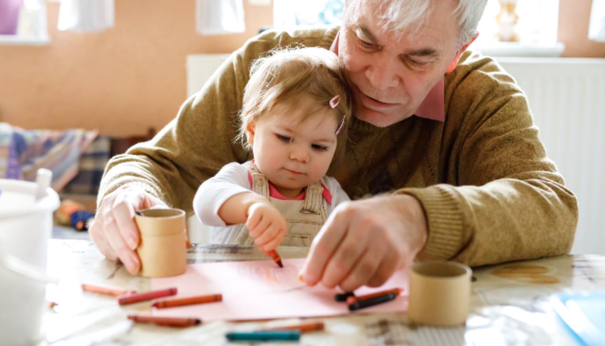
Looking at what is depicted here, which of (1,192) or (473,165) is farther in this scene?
(473,165)

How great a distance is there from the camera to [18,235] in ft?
2.02

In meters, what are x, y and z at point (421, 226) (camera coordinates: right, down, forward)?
(0.17, 0.08, 0.81)

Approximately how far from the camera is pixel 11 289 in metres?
0.60

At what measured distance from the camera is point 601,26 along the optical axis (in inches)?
94.3

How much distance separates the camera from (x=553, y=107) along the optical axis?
95.3 inches

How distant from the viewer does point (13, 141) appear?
283 cm

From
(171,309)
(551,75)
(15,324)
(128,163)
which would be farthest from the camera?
(551,75)

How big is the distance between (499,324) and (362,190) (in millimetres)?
761

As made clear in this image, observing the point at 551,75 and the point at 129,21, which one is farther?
the point at 129,21

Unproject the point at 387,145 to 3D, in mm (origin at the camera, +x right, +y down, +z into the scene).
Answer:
(221, -70, 1431)

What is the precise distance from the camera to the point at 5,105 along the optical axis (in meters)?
3.12

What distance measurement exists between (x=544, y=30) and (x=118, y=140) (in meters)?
2.27

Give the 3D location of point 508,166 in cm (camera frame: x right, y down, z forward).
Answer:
(42, -1, 113)

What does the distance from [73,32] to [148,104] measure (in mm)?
562

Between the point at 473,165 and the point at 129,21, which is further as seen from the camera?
the point at 129,21

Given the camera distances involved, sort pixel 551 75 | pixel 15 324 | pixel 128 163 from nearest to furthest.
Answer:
pixel 15 324 → pixel 128 163 → pixel 551 75

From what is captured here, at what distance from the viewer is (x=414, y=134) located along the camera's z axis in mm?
1414

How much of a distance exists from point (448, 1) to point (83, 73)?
243 cm

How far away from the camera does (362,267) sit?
2.47ft

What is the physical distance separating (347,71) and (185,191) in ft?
1.66

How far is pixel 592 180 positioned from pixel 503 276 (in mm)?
1888

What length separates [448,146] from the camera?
1.39 meters
